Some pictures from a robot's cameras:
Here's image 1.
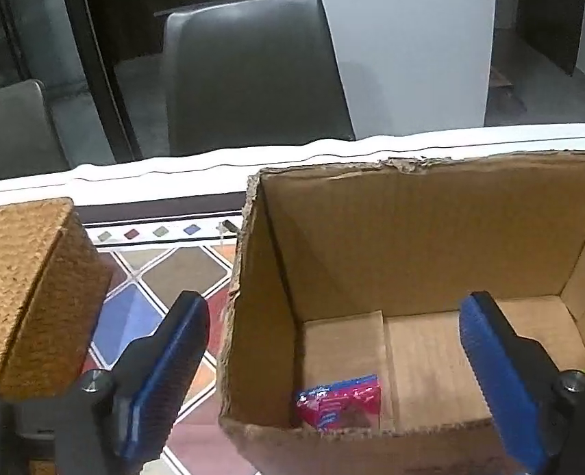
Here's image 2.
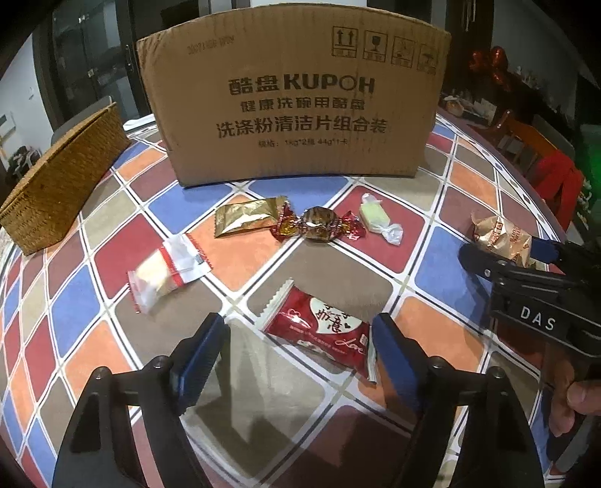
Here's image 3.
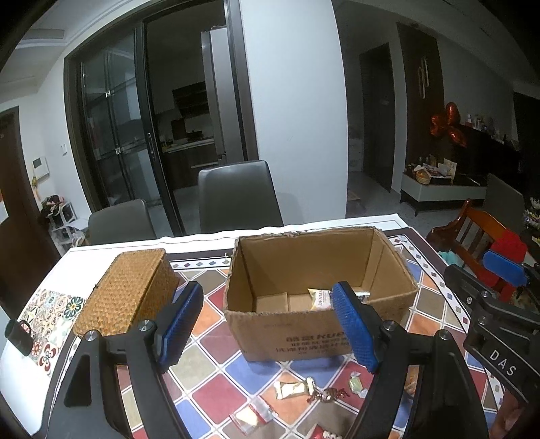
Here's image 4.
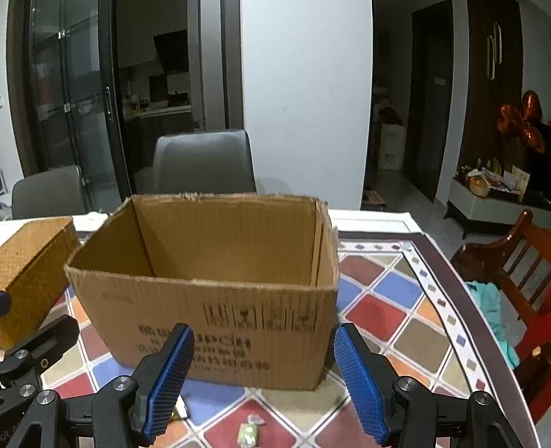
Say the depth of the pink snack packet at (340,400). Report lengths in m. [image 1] 0.27
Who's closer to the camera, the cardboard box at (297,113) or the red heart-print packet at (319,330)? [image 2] red heart-print packet
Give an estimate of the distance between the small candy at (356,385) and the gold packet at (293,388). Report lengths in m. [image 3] 0.09
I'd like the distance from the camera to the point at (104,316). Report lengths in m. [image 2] 0.12
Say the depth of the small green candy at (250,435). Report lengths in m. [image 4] 0.20
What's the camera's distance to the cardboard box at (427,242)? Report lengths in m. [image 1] 0.26
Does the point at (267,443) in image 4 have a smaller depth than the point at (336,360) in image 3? Yes.
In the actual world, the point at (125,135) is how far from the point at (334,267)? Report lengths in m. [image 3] 1.69
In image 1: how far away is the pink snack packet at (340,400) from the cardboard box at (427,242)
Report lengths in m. 0.12
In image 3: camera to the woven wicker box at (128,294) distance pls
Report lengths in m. 0.31
